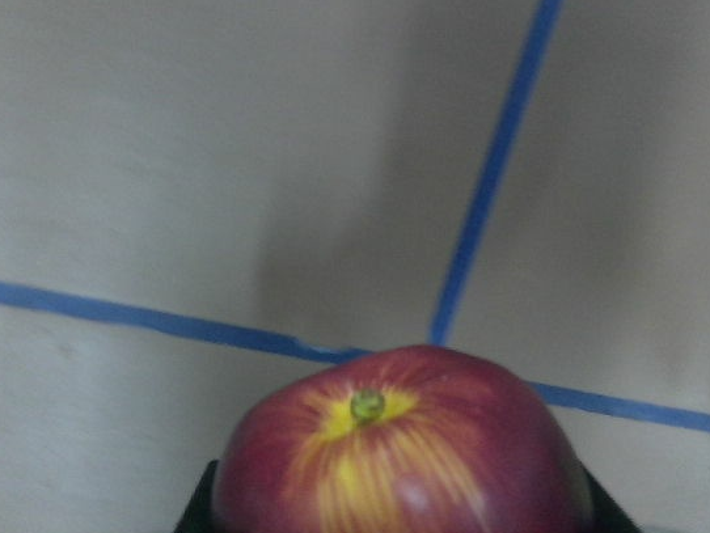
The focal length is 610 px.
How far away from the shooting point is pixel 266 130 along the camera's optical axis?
25.2 centimetres

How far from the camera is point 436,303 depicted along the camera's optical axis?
282mm

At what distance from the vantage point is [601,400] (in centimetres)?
30.8

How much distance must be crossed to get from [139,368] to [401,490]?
0.560ft

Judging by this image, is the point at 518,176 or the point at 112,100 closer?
the point at 112,100

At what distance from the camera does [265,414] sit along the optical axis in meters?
0.158

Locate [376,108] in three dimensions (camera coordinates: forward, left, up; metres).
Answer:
(0.257, -0.009, 0.067)

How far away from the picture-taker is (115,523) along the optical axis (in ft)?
0.919

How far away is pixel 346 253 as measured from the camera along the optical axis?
26.9cm

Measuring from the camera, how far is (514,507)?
0.129 meters

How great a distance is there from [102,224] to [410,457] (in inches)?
6.83

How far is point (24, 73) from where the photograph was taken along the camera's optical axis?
231mm

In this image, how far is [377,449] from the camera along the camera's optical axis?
13.7cm

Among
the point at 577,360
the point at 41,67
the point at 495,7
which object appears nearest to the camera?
the point at 41,67

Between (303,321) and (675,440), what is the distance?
8.19 inches

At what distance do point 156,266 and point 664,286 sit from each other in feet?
0.787

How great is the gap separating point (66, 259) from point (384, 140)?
5.60 inches

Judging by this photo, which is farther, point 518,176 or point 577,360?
point 577,360

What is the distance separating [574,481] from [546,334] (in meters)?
0.169

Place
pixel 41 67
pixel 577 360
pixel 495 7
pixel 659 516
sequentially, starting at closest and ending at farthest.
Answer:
pixel 41 67
pixel 495 7
pixel 577 360
pixel 659 516

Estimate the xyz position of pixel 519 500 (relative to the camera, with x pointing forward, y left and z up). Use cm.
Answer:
(13.0, -3.5, -5.0)

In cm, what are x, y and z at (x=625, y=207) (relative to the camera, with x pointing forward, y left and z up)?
(28.7, -12.7, 2.8)

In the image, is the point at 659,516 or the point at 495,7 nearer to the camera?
the point at 495,7
